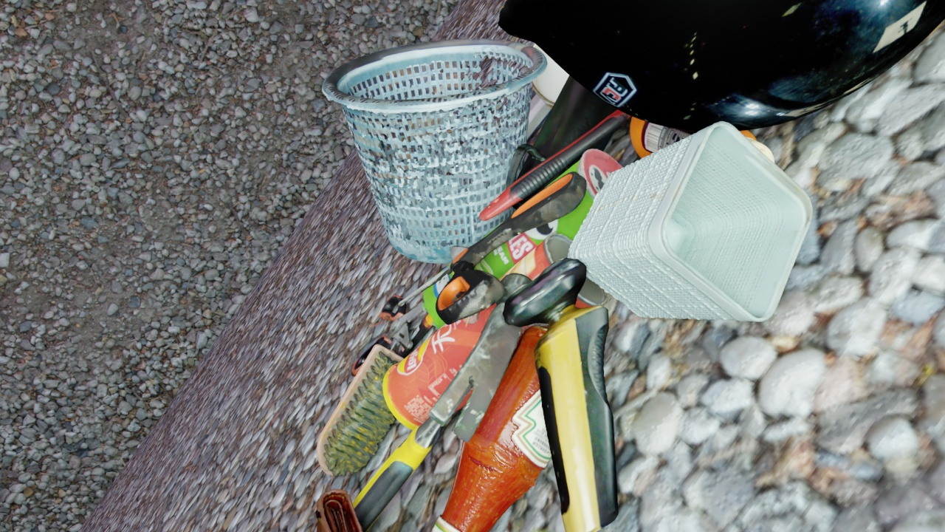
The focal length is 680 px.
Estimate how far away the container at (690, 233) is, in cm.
42.9
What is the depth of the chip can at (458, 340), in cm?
57.8
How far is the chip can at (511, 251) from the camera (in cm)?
62.8
